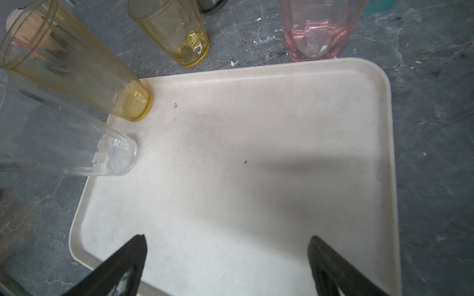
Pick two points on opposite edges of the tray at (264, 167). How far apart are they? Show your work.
Physical size ≈ 38.9 cm
Edge pixels: (88, 178), (394, 176)
Size in pixels = √((394 − 88)² + (178 − 176)²) = 306 px
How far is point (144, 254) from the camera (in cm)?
9.4
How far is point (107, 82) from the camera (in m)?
0.21
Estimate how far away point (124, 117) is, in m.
0.26
